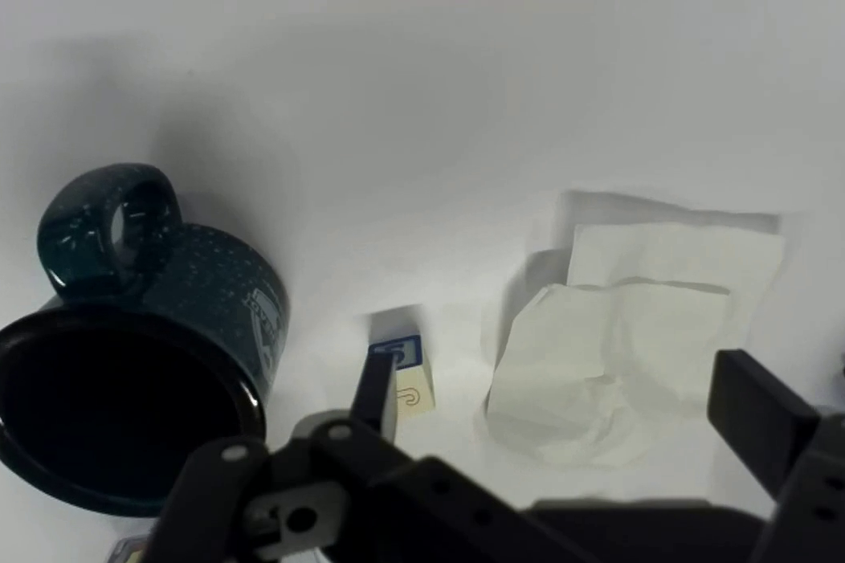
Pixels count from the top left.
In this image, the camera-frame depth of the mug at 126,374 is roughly 27.8 centimeters.
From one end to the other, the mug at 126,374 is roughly 12.7 centimeters.
